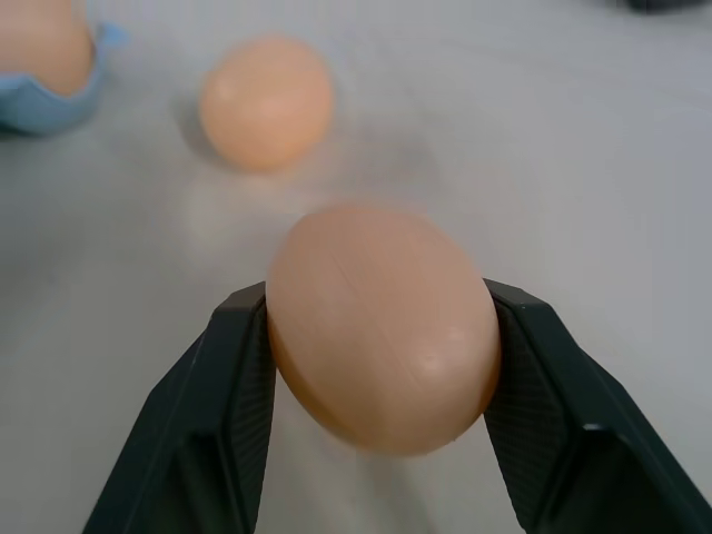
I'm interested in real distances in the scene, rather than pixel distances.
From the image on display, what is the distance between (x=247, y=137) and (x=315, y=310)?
3.61 inches

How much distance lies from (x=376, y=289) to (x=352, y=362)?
0.042 feet

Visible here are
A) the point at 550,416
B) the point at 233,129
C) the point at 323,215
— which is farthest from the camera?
the point at 233,129

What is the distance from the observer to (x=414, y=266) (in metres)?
0.077

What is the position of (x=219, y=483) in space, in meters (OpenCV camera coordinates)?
(-0.018, 0.031, 0.061)

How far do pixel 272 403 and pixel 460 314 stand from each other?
0.040 m

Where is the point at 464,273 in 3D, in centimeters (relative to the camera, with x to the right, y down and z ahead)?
(2.1, 0.1, 8.1)

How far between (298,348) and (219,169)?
11.1 cm

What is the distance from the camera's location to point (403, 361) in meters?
0.069

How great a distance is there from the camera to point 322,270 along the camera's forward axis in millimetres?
78

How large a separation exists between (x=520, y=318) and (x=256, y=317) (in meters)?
0.046

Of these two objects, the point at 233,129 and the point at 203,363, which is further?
the point at 233,129

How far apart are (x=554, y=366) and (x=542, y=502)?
0.83 inches

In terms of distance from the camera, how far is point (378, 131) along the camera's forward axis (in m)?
0.185

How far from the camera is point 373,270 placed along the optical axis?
0.076 metres

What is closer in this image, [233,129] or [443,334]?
[443,334]

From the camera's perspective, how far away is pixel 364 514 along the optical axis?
0.093 meters

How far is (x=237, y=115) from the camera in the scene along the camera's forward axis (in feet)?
0.463

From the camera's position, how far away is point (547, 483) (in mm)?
64

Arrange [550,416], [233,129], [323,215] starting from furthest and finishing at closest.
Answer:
[233,129]
[323,215]
[550,416]

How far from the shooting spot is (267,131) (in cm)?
14.4

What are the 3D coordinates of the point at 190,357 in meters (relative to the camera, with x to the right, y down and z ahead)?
(-0.025, 0.015, 0.070)
